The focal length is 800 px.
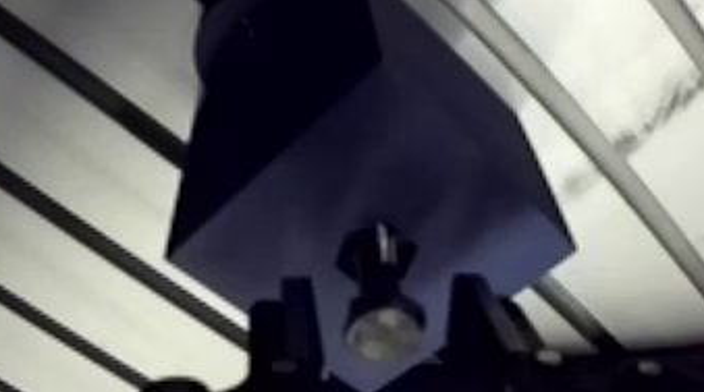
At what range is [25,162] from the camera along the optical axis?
0.838ft

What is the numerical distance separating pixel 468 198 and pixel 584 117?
9.7cm

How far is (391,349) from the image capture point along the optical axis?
0.178 metres

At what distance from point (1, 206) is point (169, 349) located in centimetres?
9.0

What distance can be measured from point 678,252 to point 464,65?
132 mm

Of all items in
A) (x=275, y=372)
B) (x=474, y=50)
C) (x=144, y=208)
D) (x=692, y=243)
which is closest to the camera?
(x=275, y=372)

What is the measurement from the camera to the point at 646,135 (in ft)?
0.864

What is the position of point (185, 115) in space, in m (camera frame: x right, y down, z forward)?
(-0.053, -0.026, 0.249)

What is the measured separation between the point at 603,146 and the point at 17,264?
218mm

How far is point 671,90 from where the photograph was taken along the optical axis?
25.4cm

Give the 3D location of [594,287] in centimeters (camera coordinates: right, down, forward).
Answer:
(9.6, 3.5, 30.1)

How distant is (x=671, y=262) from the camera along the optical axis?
29.8cm

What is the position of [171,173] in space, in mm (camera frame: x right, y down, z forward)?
(-60, -8, 262)

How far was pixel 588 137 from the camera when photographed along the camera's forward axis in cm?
27.0

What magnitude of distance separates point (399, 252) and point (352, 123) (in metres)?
0.035

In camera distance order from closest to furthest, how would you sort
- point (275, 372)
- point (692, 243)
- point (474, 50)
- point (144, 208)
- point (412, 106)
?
point (275, 372)
point (412, 106)
point (474, 50)
point (144, 208)
point (692, 243)

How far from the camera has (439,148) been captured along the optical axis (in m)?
0.179

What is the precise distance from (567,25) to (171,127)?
130 millimetres

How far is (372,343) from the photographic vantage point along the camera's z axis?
0.584ft

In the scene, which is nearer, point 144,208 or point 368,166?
point 368,166

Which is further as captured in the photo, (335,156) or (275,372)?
(335,156)

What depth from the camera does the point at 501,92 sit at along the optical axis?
0.251 meters

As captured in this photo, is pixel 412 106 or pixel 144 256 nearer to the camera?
pixel 412 106
